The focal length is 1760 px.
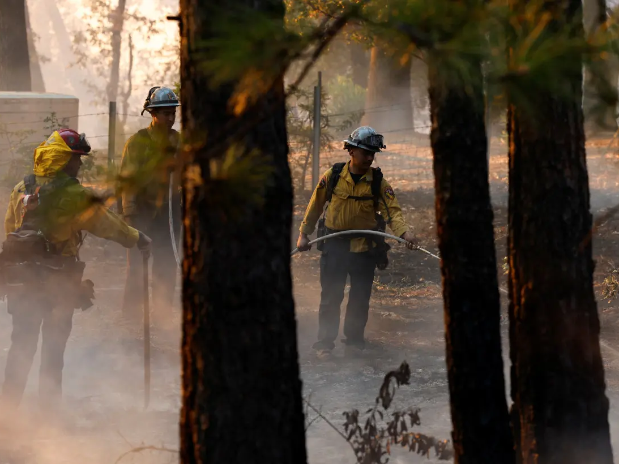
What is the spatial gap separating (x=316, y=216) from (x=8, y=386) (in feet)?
13.4

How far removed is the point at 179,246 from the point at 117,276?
324 centimetres

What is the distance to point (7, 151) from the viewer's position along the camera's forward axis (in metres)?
35.5

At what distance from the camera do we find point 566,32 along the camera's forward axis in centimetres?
552

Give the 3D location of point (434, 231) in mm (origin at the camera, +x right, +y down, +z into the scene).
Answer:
(1440, -3, 20369)

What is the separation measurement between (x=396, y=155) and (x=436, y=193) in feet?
109

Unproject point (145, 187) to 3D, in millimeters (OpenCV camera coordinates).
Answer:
(-497, -135, 5354)

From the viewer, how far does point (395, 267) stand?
24167 millimetres

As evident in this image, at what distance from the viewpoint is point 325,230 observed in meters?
16.3

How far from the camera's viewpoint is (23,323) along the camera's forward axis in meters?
12.8

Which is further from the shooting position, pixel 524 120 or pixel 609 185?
pixel 609 185

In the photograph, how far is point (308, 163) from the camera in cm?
3103

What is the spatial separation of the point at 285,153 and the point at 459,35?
4.91 ft

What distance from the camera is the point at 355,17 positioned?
5.64 meters

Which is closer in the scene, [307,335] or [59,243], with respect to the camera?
[59,243]

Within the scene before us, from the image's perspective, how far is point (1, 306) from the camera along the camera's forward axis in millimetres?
20454

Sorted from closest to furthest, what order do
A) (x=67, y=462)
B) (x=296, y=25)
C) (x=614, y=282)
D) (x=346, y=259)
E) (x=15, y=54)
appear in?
(x=296, y=25)
(x=67, y=462)
(x=346, y=259)
(x=614, y=282)
(x=15, y=54)

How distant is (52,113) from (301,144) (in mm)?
5423

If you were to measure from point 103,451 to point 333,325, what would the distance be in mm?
5003

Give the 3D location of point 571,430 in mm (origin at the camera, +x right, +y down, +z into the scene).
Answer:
(1332, 1010, 8963)

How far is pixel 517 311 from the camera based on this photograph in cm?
911

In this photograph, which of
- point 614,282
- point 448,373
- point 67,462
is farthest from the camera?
point 614,282

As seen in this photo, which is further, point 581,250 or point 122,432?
point 122,432
